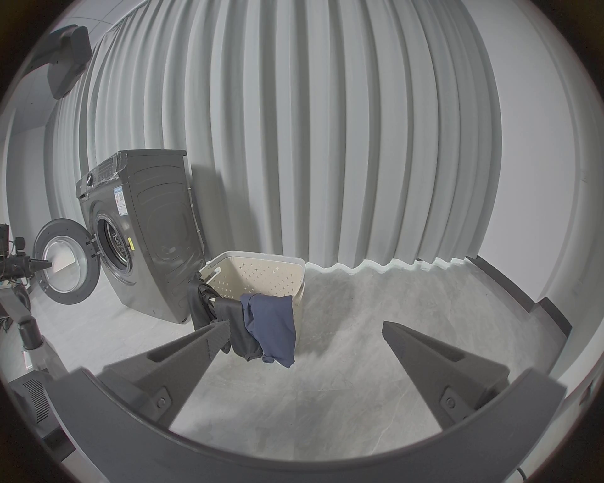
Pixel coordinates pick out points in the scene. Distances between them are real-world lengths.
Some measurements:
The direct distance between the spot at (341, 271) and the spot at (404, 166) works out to 80.6 cm.
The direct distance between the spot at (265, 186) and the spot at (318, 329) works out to 81.7 cm.
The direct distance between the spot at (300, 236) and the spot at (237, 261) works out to 47.2 cm.
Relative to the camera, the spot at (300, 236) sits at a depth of 106.6 cm.
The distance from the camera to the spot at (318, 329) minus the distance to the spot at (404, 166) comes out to -11.6 cm.
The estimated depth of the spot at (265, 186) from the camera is 91.5 cm.
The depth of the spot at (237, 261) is 69.9 cm.
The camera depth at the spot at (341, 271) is 114.7 cm.
